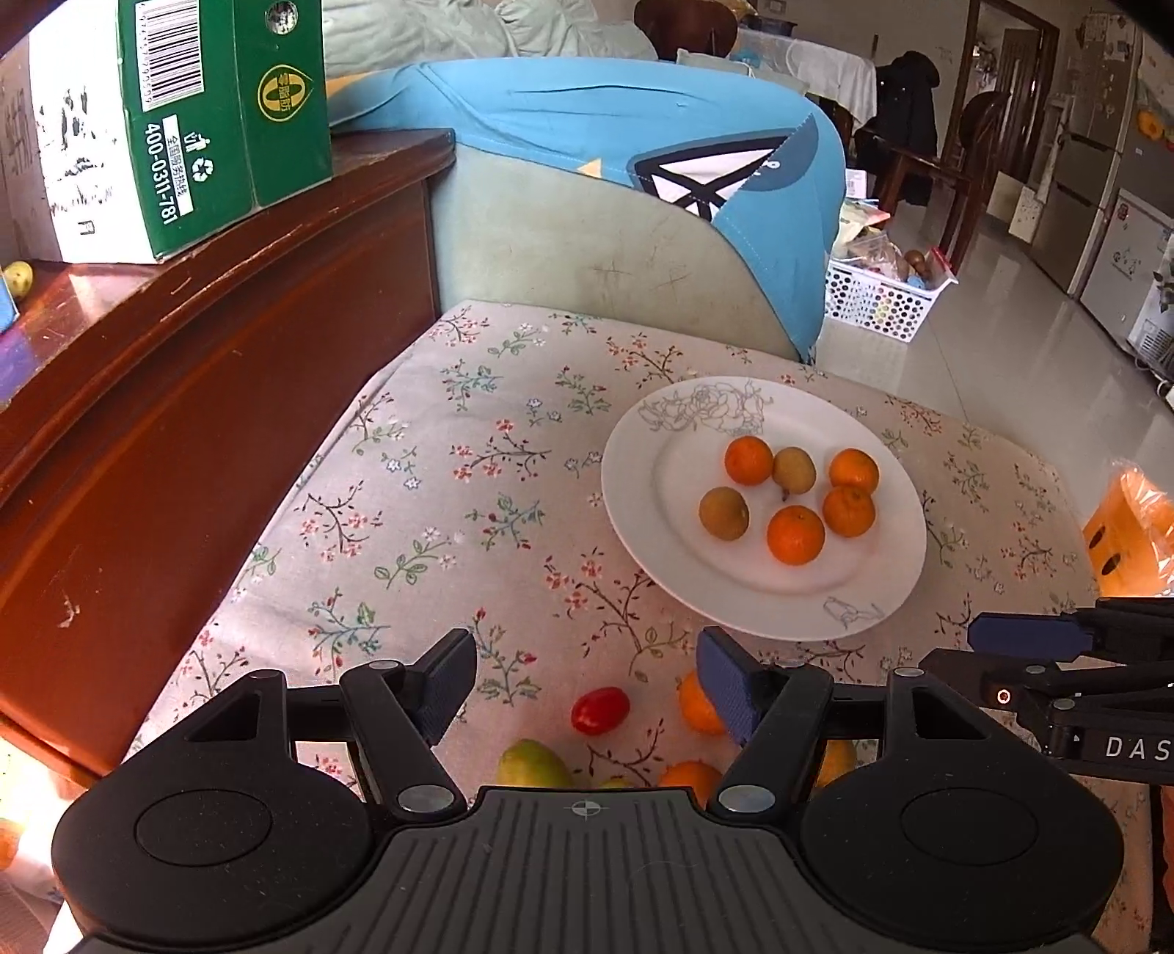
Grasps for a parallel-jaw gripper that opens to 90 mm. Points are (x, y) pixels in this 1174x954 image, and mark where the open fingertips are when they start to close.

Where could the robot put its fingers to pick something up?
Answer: [[572, 682], [627, 749]]

